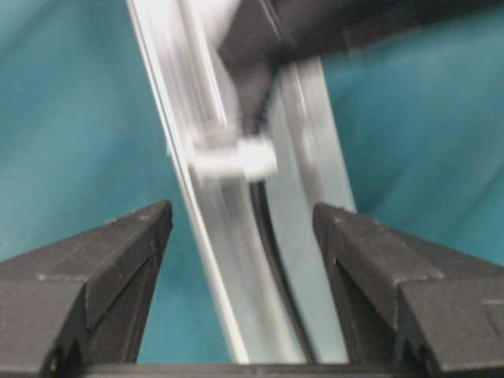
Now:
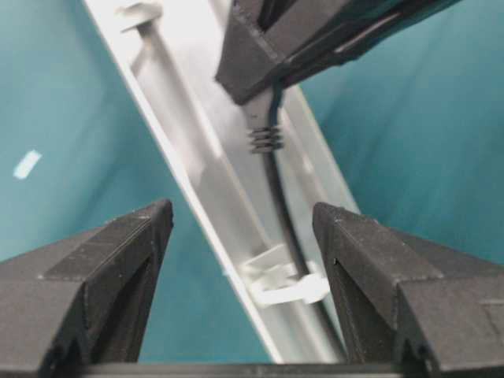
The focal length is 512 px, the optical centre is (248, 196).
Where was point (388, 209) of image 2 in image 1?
[355, 125]
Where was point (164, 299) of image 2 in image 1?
[87, 171]
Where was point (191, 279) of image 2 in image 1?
[123, 155]
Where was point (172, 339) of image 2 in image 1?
[90, 217]
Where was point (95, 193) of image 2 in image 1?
[27, 30]
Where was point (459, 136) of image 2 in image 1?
[445, 63]
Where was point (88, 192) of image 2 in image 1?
[18, 27]
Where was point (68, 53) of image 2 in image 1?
out of view
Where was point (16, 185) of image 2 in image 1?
out of view
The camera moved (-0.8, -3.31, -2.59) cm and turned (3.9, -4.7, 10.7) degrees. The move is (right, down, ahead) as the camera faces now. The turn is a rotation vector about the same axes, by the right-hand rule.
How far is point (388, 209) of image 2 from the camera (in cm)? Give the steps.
Match in image 1: (355, 125)
Lens distortion: small
With the camera's turn undone = (355, 125) rotated by (-3.9, 4.7, -10.7) degrees = (386, 136)
Disparity in y = 136 - 209 = -73 px
Pixels from centre = 136 - 196 = -60 px
Depth = (focal length · move down - pixels from centre · move ahead) / disparity = (512 · (-3.31) - (-60) · (-2.59)) / (-73) = (-1694.72 - 155.4) / (-73) = -1850.12 / (-73) = 25.3 cm
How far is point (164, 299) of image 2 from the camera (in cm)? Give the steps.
Match in image 1: (87, 171)
Lens distortion: small
With the camera's turn undone = (87, 171) rotated by (-3.9, 4.7, -10.7) degrees = (133, 232)
Disparity in y = 232 - 299 = -67 px
Pixels from centre = 232 - 196 = 36 px
Depth = (focal length · move down - pixels from centre · move ahead) / disparity = (512 · (-3.31) - 36 · (-2.59)) / (-67) = (-1694.72 - (-93.24)) / (-67) = -1601.48 / (-67) = 23.9 cm
